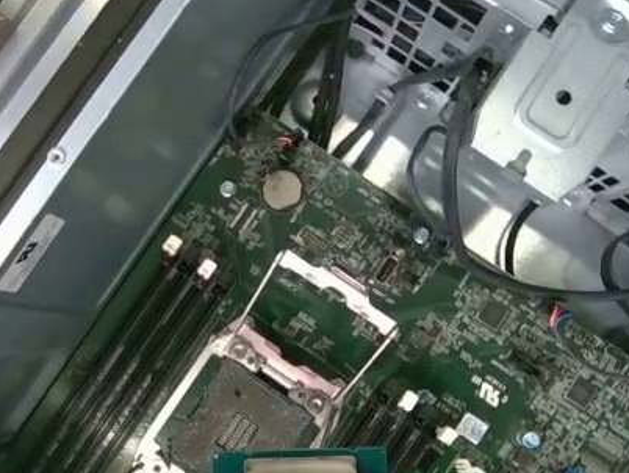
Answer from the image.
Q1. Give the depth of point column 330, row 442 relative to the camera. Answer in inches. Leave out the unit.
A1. 12

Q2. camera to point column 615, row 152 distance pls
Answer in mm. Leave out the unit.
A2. 293

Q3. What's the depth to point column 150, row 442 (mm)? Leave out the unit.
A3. 295

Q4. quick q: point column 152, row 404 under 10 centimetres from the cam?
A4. no

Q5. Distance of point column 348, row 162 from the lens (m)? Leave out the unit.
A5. 0.34

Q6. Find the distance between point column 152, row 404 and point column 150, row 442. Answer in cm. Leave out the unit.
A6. 2

